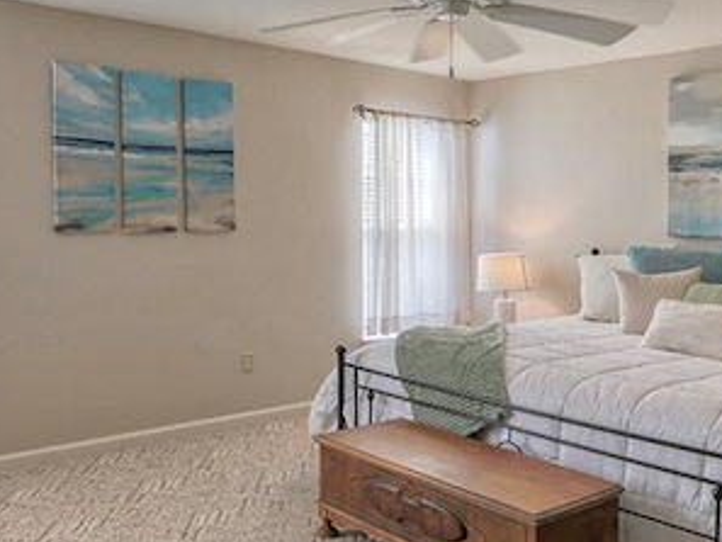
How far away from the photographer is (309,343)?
19.0 feet

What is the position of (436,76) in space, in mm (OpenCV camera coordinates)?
(532, -1394, 6631)

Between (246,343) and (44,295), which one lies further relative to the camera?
(246,343)

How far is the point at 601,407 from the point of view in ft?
10.7

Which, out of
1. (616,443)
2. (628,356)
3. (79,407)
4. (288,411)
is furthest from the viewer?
(288,411)

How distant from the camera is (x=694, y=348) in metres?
4.00

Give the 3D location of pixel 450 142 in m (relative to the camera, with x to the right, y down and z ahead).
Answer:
(0.65, -0.92, 6.63)

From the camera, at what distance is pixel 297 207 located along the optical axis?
5.71 meters

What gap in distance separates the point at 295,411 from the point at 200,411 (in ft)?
2.42

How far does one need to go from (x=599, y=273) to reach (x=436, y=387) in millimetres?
1955

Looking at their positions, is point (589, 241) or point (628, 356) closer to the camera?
point (628, 356)

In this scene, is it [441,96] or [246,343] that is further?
[441,96]

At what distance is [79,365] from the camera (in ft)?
15.4

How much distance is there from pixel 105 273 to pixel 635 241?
11.2ft

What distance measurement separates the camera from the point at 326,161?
5.88 metres

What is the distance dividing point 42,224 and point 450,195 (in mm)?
3154

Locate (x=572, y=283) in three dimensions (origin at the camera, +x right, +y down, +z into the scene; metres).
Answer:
(1.47, 0.11, 6.26)

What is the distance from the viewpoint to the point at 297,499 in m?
4.04

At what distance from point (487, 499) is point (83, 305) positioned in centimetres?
280

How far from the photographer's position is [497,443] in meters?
3.58

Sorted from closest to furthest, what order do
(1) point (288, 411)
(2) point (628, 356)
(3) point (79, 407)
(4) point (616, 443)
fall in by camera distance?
(4) point (616, 443) < (2) point (628, 356) < (3) point (79, 407) < (1) point (288, 411)

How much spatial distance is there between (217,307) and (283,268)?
1.83ft

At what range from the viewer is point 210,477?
14.2ft
